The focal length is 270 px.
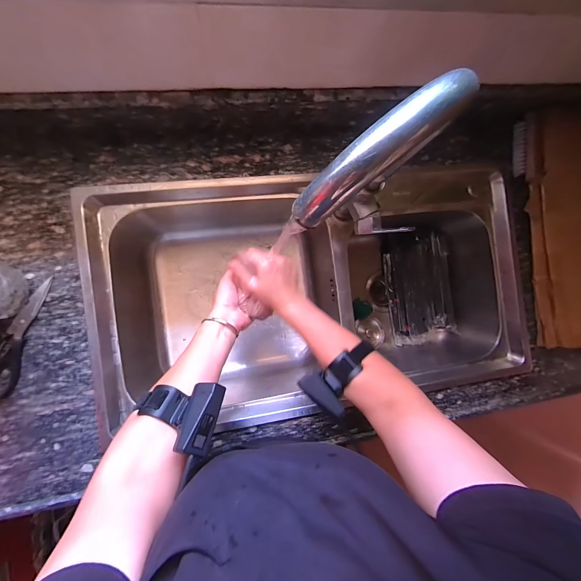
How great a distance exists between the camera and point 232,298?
435 mm

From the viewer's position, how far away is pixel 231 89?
40.2 cm

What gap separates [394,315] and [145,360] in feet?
1.91

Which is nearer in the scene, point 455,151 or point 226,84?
point 226,84

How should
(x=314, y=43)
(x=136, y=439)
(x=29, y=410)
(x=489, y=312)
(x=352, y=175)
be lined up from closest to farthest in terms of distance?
(x=352, y=175), (x=136, y=439), (x=314, y=43), (x=29, y=410), (x=489, y=312)

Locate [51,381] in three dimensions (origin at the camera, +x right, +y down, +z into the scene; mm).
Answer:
(-382, 144, 437)

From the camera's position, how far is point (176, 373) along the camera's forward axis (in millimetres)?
343

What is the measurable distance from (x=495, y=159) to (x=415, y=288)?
30.7 cm

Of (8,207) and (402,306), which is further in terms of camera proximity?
(402,306)

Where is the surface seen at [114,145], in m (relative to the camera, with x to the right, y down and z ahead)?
(-0.293, -0.242, 0.456)

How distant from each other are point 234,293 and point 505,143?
0.61 m

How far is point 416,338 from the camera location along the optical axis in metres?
0.67

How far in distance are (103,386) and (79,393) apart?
3.9cm

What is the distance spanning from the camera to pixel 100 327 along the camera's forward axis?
17.53 inches

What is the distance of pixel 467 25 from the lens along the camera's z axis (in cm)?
57.2

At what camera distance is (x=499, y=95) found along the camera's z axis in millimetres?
495

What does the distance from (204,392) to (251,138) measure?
434mm

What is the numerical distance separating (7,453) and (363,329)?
0.69 meters

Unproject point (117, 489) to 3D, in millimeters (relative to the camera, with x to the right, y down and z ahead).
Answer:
(-149, 171, 236)

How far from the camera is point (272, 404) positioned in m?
0.49

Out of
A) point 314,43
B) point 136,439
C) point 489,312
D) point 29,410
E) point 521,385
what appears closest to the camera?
point 136,439

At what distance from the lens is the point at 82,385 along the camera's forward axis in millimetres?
442
